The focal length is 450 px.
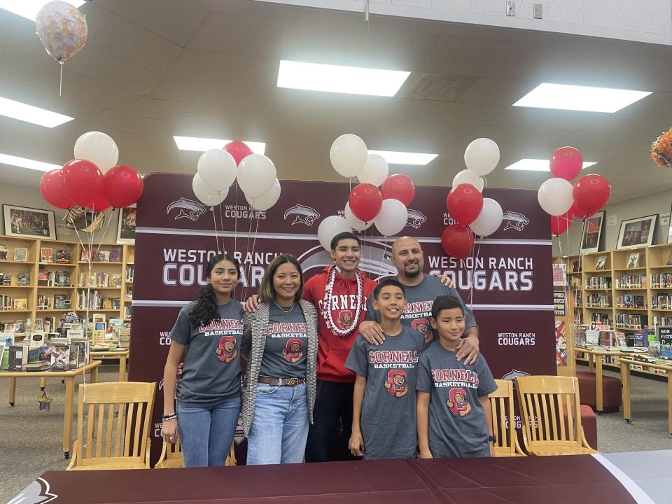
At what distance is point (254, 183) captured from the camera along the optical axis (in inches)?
112

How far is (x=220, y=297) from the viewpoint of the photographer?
94.9 inches

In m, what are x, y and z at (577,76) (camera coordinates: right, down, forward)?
(2.26, -1.64, 4.25)

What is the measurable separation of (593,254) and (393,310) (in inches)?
366

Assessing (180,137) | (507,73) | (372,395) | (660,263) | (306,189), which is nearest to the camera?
(372,395)

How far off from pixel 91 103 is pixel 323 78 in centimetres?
253

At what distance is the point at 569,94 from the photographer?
4633 millimetres

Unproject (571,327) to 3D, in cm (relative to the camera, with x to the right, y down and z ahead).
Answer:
(227, 73, 439)

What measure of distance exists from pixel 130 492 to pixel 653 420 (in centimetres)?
577

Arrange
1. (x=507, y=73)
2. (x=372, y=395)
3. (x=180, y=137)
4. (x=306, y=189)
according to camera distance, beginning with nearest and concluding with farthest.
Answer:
1. (x=372, y=395)
2. (x=306, y=189)
3. (x=507, y=73)
4. (x=180, y=137)

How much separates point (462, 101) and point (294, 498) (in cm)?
439

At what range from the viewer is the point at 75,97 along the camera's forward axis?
4.70 m

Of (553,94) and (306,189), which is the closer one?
(306,189)

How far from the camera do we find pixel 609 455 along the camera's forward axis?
1.73 m

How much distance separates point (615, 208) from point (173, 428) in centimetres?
1019

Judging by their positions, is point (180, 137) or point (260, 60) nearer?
point (260, 60)

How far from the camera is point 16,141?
6023 mm

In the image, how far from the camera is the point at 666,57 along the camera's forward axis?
3895 millimetres

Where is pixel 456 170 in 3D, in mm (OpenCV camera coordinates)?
(1918, -1295, 7219)

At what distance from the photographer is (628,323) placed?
348 inches

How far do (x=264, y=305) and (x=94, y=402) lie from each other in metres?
1.23

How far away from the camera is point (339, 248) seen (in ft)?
8.29

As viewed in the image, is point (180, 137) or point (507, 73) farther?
point (180, 137)
